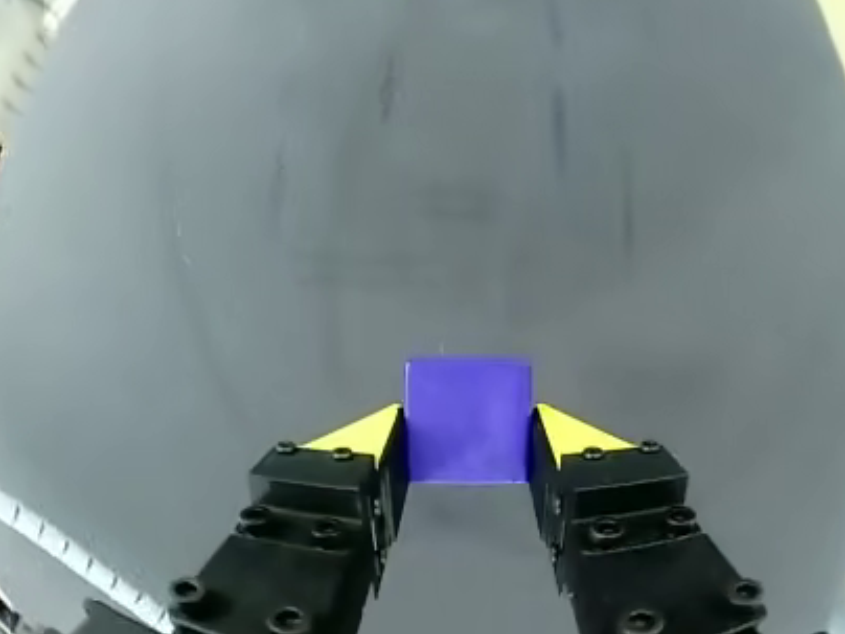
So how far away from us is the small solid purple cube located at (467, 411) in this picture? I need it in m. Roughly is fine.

0.10 m.

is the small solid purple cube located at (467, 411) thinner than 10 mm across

Nope.

